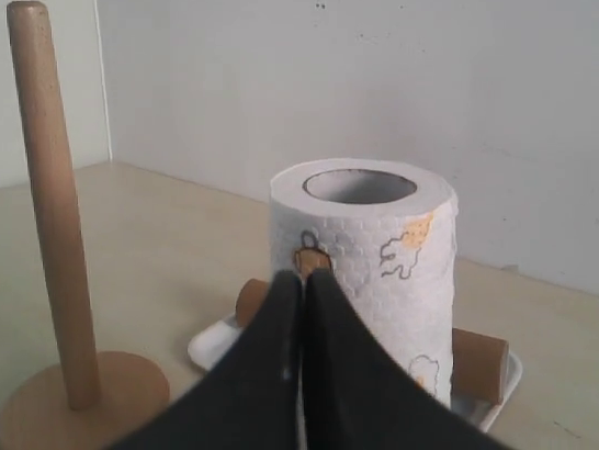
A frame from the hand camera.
For the TCP to aim directly at the tray at x=214, y=340, the required in-plane correction is 3.4 in to the left and 10.7 in down.
Measured from the fingertips, the roll at x=372, y=220 is 3.2 in away.
The distance between the camera and the tray at x=214, y=340 comes out to 20.7 in.
